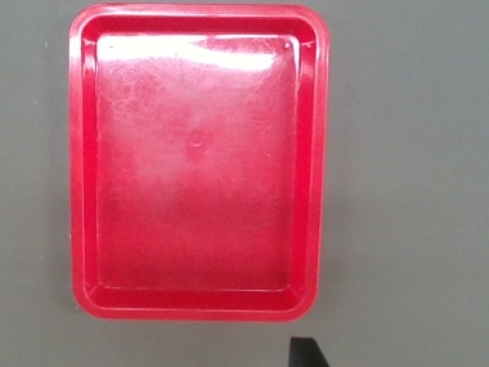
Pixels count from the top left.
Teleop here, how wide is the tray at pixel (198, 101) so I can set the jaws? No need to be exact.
approx. 0.26 m
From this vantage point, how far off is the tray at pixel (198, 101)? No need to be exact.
approx. 0.54 m
